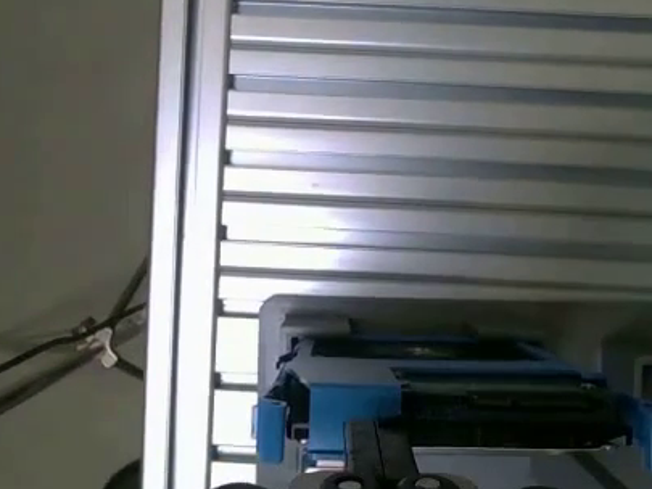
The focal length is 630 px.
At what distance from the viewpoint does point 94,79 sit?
1167 millimetres

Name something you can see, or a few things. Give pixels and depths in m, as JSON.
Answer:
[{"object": "disk", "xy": [454, 385], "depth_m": 0.193}]

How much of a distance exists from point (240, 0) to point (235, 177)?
9.5 cm

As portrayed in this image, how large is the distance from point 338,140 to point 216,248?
87 millimetres

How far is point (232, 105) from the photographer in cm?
33.5

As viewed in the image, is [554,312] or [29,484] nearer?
[554,312]

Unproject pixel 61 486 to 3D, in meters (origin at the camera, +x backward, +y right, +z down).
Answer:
(-1.184, -0.500, 0.458)

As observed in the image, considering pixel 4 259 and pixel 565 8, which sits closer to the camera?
pixel 565 8

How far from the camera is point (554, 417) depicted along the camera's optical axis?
18.3 centimetres

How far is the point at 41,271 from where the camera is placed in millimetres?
1172

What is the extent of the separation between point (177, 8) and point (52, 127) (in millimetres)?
945

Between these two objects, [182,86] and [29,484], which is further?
[29,484]

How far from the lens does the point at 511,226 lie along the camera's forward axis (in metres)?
0.333

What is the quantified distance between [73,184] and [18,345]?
1.046 ft

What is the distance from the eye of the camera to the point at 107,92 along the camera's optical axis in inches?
45.93

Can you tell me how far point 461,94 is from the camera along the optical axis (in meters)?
0.332

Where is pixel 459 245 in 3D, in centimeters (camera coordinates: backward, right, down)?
(-33.4, 7.1, 0.0)

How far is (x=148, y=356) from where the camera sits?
1.084ft
